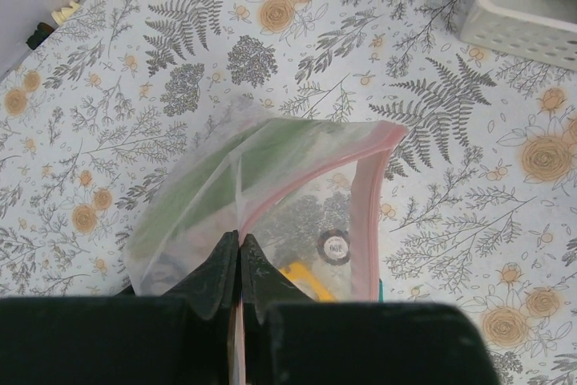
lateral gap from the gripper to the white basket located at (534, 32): right: 23.9 centimeters
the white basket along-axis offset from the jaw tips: 20.1 centimeters
